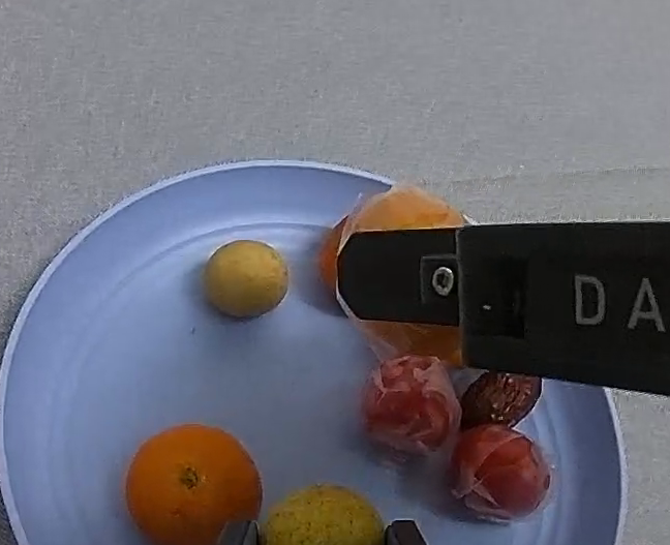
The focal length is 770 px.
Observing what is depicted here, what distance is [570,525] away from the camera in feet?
0.781

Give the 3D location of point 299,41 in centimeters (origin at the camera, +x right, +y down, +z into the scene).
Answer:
(-1.7, -11.2, 36.5)

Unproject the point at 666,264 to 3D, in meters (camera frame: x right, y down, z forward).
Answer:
(0.037, -0.002, 0.081)

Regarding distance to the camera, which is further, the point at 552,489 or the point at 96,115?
the point at 96,115

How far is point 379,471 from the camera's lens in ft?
0.794

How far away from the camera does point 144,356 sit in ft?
0.801

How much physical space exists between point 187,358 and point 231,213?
0.056 meters

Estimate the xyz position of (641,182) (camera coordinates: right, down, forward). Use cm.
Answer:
(15.7, -4.9, 37.5)

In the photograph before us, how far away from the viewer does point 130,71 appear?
326 millimetres

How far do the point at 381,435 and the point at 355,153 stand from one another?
13.9cm

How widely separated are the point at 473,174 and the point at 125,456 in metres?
0.200

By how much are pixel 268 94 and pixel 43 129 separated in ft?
0.327

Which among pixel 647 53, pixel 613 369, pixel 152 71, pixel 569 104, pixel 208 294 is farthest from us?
pixel 647 53

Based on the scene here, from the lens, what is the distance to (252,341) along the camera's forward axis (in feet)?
0.849

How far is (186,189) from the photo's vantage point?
0.866 feet

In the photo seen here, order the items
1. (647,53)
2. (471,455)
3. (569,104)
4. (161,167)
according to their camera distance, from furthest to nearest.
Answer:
(647,53) → (569,104) → (161,167) → (471,455)

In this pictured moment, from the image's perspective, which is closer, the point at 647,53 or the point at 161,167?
the point at 161,167

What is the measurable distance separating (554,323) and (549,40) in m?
0.376

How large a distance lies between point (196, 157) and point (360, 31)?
12.7 centimetres

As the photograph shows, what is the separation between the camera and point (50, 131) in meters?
0.295

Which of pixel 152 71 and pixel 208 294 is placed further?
pixel 152 71

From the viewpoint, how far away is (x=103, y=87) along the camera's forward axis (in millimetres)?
316

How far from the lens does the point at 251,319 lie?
26.2 centimetres
